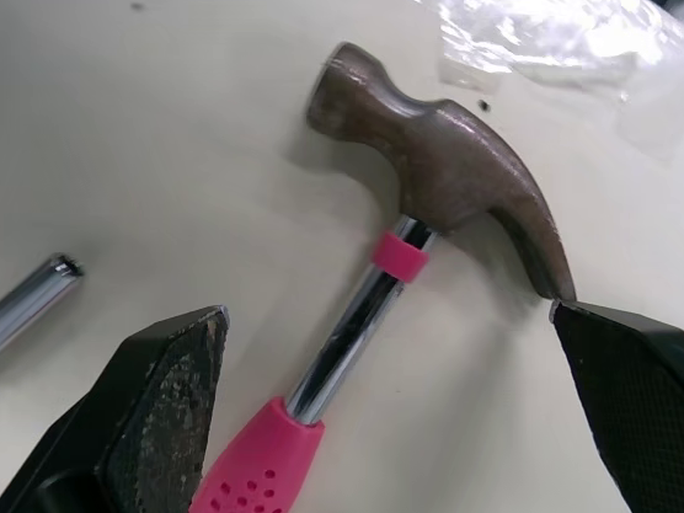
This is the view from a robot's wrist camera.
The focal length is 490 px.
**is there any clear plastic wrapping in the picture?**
yes, there's some crinkly clear plastic at the top right.

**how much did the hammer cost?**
i can't tell the hammer's price from this photo.

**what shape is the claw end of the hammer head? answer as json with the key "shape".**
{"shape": "curved"}

**What's the range from the camera to the hammer seen at (x=437, y=161)?**
Somewhere near 10.0 centimetres.

**Which of the point at (x=171, y=469) and the point at (x=421, y=252) is at the greater distance from the camera?**
The point at (x=421, y=252) is deeper.

**Would you say the point at (x=164, y=429) is behind the point at (x=486, y=246), depth-wise, from the camera's view?**
no

